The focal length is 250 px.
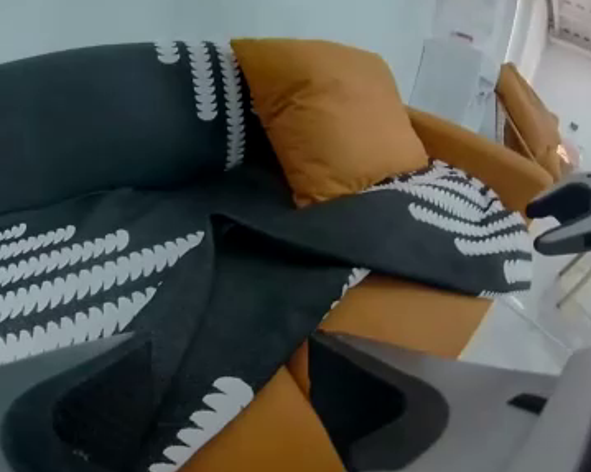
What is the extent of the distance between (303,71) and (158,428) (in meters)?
0.559

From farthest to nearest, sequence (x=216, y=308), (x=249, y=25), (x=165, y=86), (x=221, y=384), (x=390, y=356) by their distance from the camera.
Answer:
(x=249, y=25) → (x=165, y=86) → (x=216, y=308) → (x=221, y=384) → (x=390, y=356)

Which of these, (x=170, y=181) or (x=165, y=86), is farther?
(x=170, y=181)

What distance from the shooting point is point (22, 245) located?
9.18 inches

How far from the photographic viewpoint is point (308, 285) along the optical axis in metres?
0.309

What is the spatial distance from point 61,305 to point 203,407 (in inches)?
7.82

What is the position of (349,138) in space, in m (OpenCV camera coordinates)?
(0.110, -0.183, 0.465)

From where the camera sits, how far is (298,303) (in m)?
0.289

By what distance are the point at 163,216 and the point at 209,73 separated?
1.034 ft

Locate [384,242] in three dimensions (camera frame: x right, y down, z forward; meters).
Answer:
(0.145, 0.012, 0.413)

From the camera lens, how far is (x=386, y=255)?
1.256 ft

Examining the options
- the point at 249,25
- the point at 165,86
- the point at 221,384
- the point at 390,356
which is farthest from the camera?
the point at 249,25

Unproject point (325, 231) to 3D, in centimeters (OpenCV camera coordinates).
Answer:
(4.4, -0.7, 37.2)

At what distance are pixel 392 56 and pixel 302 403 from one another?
1.107 meters

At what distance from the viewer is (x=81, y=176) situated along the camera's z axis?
1.121 feet

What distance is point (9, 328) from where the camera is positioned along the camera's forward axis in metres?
0.149

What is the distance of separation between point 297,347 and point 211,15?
0.640 meters

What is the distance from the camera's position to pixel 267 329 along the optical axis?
10.09 inches

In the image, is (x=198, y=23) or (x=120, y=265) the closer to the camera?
(x=120, y=265)

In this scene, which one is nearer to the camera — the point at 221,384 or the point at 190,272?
the point at 221,384

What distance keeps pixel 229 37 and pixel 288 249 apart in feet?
1.675

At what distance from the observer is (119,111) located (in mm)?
340

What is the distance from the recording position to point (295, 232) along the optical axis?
0.352 meters
